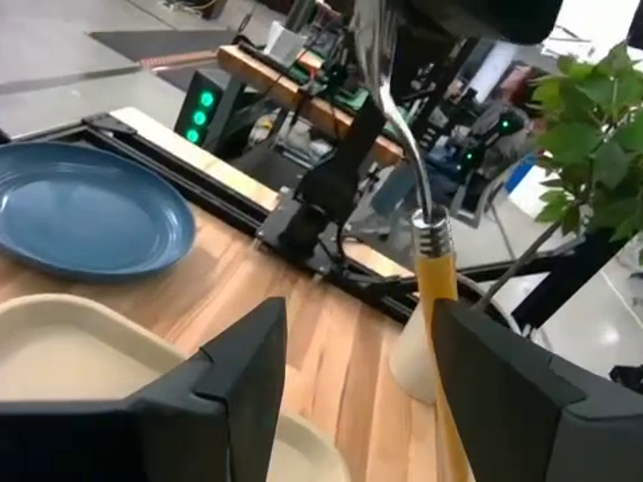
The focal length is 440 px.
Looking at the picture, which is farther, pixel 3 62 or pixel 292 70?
pixel 3 62

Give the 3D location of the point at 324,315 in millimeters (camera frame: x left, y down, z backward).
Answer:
(-5, 107, -626)

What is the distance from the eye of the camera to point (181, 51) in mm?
4311

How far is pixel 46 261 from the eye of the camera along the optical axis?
17.12 inches

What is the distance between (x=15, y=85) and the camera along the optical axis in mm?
2457

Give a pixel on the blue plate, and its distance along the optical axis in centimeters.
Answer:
(75, 213), 54.3 centimeters

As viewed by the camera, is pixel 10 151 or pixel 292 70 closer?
pixel 10 151

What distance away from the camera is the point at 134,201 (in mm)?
610

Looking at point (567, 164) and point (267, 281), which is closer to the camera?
point (567, 164)

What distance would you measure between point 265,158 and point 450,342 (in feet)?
8.16

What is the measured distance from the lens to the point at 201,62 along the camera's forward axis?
14.264 feet

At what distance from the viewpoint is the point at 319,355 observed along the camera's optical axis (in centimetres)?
55.5

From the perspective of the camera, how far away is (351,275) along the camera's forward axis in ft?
2.28

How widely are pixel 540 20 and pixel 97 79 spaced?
345.5cm

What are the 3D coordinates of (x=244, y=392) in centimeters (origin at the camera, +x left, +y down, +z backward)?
(1.2, 2.4, -6.8)

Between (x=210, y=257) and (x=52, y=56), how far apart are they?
3.13 m

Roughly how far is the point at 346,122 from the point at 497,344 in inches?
64.47

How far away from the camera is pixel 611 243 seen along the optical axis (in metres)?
0.58
